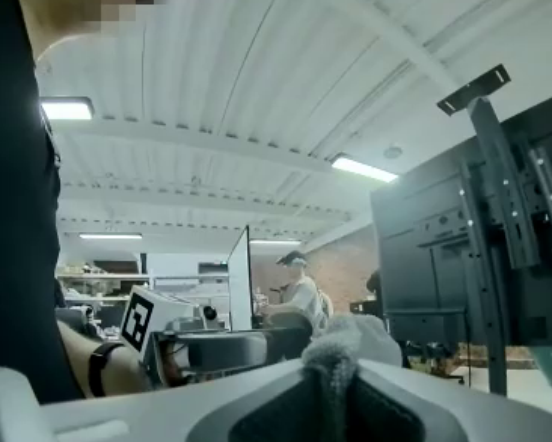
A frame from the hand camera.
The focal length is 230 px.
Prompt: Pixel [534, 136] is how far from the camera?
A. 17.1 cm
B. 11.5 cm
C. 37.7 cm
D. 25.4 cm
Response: C

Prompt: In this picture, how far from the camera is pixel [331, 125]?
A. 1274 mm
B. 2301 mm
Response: B

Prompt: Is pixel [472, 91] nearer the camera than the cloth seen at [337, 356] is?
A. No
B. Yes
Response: A

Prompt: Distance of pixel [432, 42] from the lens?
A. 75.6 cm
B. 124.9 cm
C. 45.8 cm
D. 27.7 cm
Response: B

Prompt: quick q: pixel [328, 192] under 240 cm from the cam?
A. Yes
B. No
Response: B

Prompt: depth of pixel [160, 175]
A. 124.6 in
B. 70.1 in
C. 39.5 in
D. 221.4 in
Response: A

